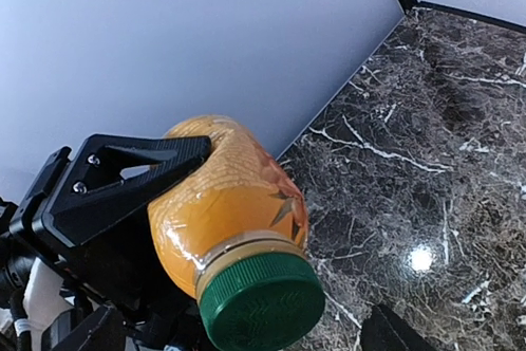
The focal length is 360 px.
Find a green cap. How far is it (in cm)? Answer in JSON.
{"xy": [264, 302], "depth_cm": 10.1}
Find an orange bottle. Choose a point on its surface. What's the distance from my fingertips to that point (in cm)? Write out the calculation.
Where the fingertips would meet: pixel (245, 326), depth ≈ 9.4 cm
Orange bottle: pixel (228, 228), depth ≈ 12.3 cm
Ahead = object depth - fingertip depth = 12.3 - 9.4 = 2.9 cm
Right of the fingertips ≈ -0.6 cm
Down from the fingertips ≈ -2.2 cm
Distance = √(ahead² + right² + down²) = √(2.9² + (-0.6)² + (-2.2)²) = 3.7 cm
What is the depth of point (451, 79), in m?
0.516
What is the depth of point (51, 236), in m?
0.143
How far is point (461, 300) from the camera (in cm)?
34.2
